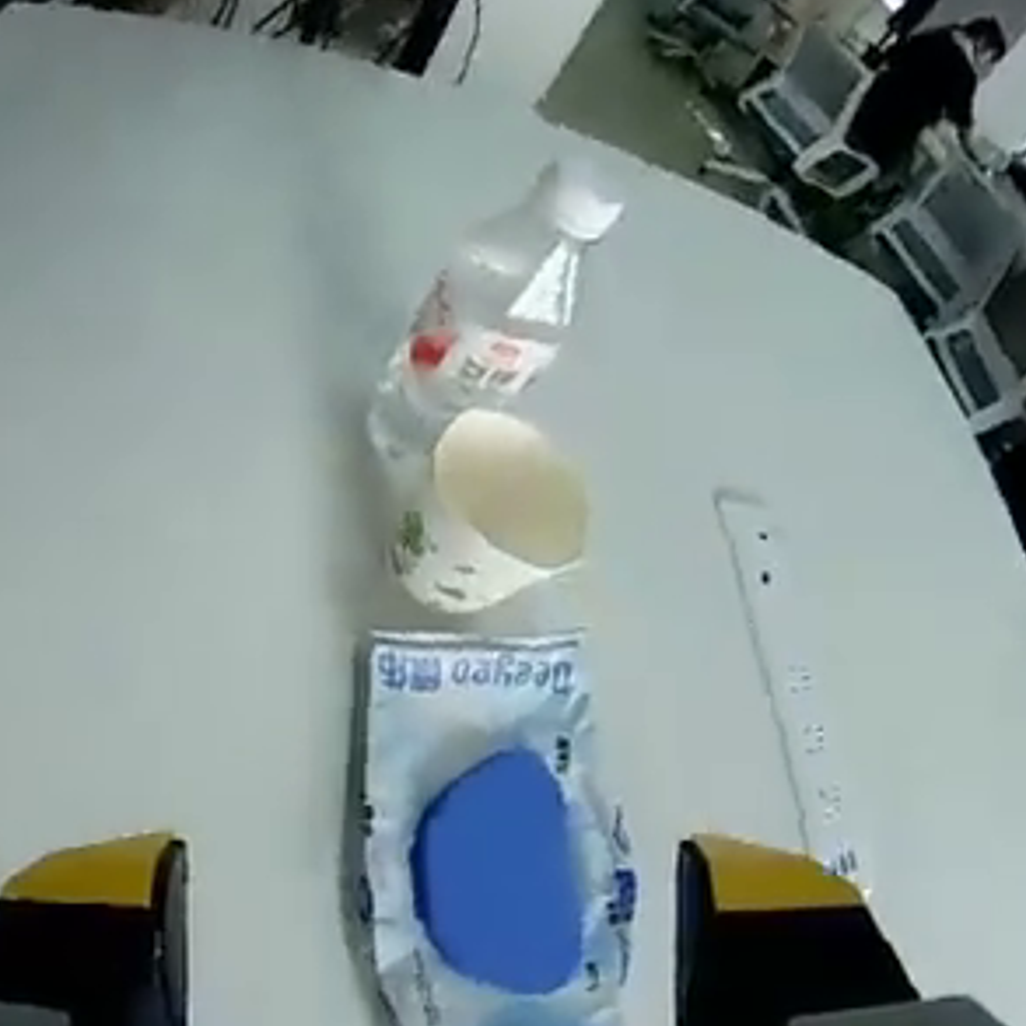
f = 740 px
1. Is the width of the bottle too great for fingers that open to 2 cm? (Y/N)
Y
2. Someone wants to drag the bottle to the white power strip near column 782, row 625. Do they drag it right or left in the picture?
right
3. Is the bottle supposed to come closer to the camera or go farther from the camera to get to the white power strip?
farther
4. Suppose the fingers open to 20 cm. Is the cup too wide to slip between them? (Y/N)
N
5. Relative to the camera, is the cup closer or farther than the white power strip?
closer
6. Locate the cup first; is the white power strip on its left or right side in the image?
right
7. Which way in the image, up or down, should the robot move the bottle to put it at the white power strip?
down
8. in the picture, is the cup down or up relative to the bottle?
down
